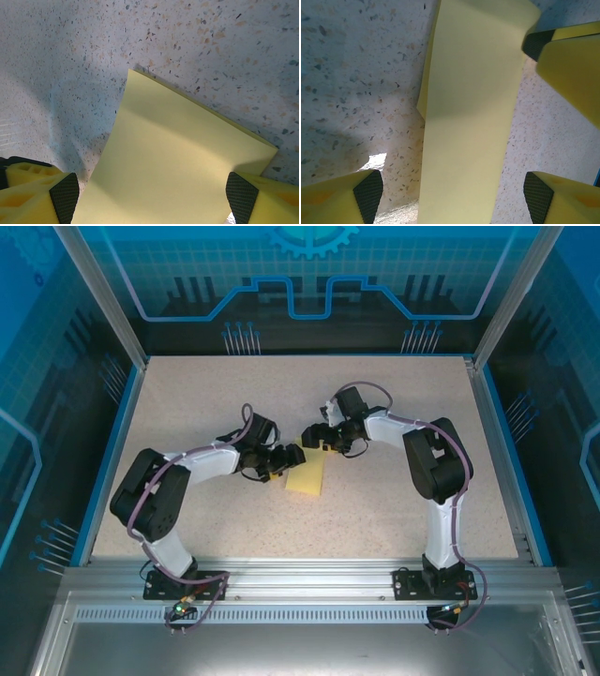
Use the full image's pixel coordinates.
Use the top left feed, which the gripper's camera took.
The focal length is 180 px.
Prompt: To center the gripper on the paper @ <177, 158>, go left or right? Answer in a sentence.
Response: To bring the tool in line with the paper @ <177, 158>, nudge it right.

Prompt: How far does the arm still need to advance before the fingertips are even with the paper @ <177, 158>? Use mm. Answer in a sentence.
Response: In the pointing direction, the distance still to close between the jaws and the paper @ <177, 158> is 20 millimetres.

